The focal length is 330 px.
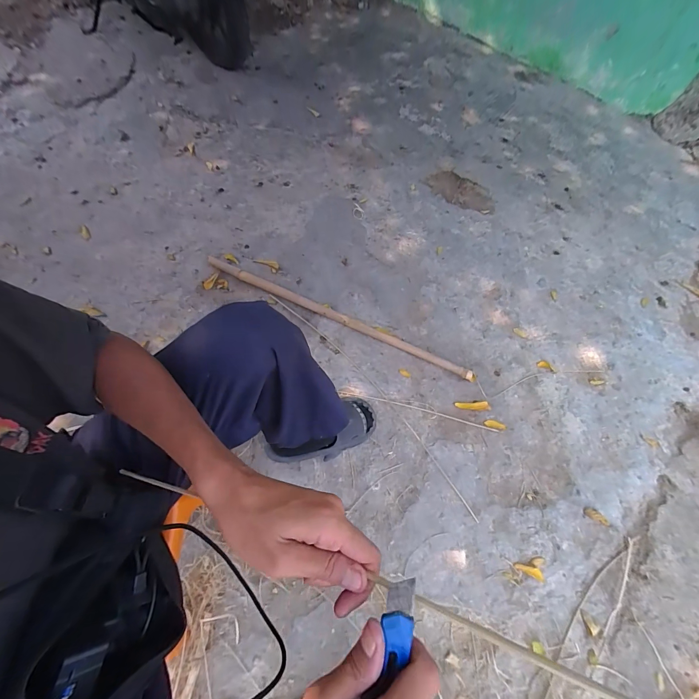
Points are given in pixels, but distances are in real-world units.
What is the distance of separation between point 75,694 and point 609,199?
194.5 centimetres

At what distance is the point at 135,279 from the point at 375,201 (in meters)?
0.921

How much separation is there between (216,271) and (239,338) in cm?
84.6

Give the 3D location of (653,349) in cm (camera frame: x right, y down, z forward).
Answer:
(98.8, 0.1, 106.8)

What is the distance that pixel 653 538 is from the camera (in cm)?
82.3

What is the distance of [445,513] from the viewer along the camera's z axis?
0.818 m

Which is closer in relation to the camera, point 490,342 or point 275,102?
point 490,342

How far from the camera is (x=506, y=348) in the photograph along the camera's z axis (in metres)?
1.040

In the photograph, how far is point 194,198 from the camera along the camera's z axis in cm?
135.0

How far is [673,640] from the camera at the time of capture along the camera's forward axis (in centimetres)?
72.6

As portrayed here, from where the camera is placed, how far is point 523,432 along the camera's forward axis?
3.045 feet

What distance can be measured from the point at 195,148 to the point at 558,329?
1711mm

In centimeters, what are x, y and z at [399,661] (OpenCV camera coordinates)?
(3.2, 20.3, 21.3)

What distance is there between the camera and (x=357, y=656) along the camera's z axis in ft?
0.704

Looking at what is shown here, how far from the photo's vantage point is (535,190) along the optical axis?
134.8 cm

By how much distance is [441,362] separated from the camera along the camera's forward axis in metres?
1.005

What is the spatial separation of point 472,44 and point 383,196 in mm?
1229

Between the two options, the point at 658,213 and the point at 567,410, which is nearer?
the point at 567,410

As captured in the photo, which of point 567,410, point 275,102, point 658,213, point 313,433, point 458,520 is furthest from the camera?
point 275,102

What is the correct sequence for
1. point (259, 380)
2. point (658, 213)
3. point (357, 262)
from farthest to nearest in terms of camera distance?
point (658, 213) → point (357, 262) → point (259, 380)

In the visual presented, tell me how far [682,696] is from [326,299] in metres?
1.246

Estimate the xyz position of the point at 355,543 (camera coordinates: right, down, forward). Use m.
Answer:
(0.004, 0.148, 0.249)
